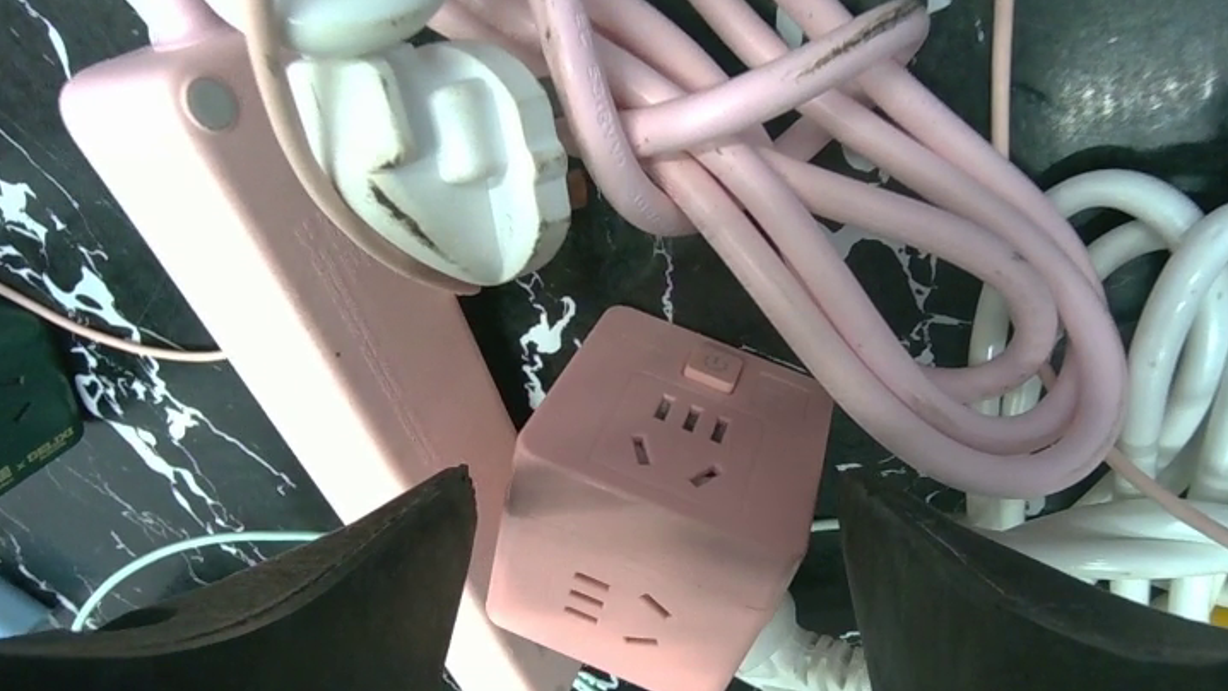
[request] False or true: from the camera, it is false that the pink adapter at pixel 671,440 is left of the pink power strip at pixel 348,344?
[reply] true
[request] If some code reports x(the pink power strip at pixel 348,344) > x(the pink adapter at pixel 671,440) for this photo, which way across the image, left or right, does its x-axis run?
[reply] left
